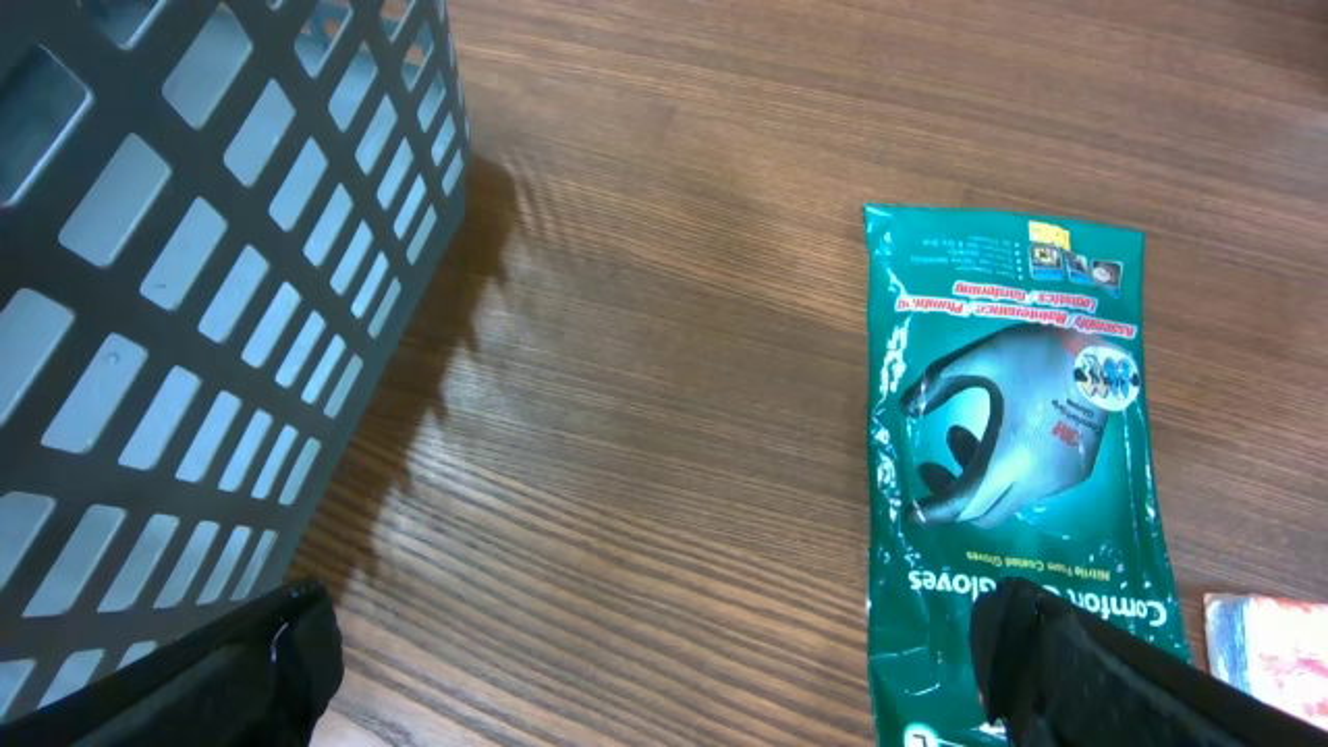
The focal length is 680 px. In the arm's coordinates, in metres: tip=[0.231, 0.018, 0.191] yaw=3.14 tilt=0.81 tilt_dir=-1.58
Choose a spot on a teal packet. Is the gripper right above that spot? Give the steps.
Teal packet: pixel (1007, 428)
Where the gripper would land: (656, 620)
Gap right in the image ≈ 0.156 m
Gap up in the image ≈ 0.081 m
Image right, in the arm's axes = (cos(yaw), sin(yaw)) = (cos(3.14), sin(3.14)) = (-1.000, 0.002)
Image up, in the arm's axes = (-sin(yaw), cos(yaw)) = (-0.002, -1.000)
Move = gap right · image right + gap up · image up = 0.156 · (-1.000, 0.002) + 0.081 · (-0.002, -1.000) = (-0.156, -0.081) m
Target = tip + move = (0.231, 0.018) + (-0.156, -0.081) = (0.075, -0.063) m
Distance to move = √((-0.156)² + (-0.081)²) = 0.176 m
Lined up (within 0.02 m)? 0.176 ≥ 0.02, so no
